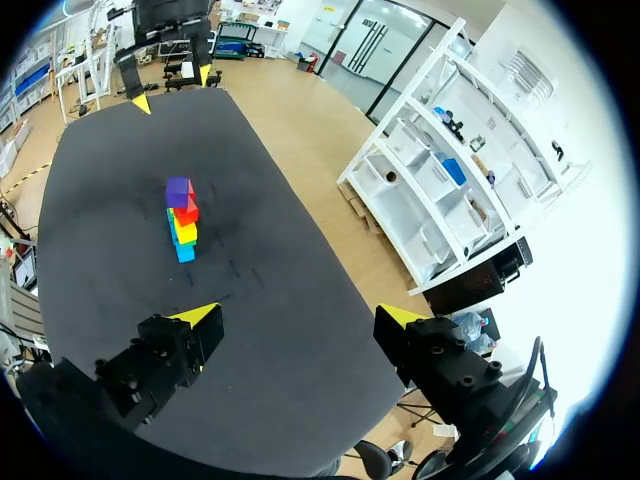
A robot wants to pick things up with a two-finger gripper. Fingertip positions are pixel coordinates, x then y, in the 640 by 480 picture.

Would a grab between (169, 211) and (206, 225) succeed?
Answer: No

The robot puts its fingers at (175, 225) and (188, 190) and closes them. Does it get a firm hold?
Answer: No

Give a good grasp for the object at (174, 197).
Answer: [[162, 212], [202, 202]]

